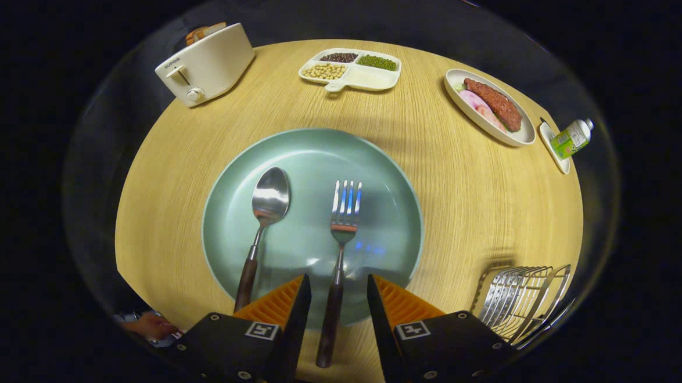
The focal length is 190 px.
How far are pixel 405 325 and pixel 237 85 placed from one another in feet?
1.450

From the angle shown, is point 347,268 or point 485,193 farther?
point 485,193

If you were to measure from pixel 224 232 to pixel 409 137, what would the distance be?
243 mm

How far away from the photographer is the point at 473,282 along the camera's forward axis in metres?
0.148

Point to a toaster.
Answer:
(207, 63)

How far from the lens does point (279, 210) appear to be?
174mm

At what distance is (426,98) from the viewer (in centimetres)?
24.2

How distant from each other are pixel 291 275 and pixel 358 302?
6.8 cm

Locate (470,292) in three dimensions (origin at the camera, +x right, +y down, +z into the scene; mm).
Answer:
(145, 125, 144)

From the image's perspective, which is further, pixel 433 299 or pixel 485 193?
pixel 485 193

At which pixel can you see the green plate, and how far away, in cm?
(312, 153), 19.2 cm

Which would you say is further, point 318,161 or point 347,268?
point 318,161

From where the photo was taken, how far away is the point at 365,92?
0.247 metres

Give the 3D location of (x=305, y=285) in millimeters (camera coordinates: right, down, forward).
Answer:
(-27, 82, 127)

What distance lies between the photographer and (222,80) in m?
0.227

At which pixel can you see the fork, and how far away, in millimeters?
[338, 257], 155 millimeters

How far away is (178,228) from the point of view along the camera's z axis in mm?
181

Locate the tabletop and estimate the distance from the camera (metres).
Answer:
[463, 188], 0.187 metres

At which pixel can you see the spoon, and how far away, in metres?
[261, 229], 0.162 metres

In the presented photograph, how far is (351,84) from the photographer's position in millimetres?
230

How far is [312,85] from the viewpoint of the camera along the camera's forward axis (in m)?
0.258

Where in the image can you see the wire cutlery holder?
[518,301]

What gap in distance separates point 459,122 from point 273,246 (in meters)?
0.303
